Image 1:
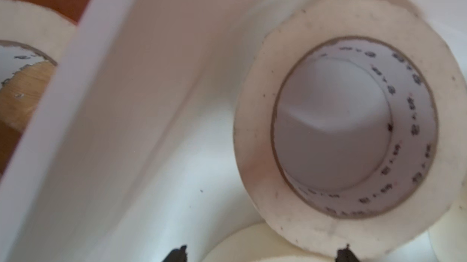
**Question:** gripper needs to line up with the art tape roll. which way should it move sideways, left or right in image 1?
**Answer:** right

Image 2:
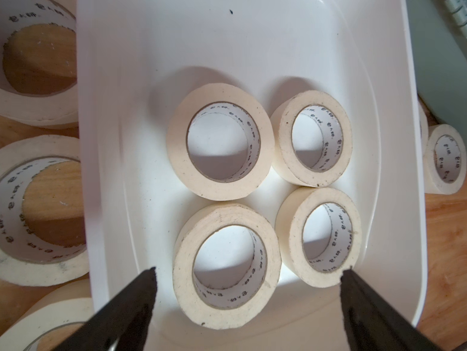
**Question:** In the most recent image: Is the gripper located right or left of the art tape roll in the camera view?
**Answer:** right

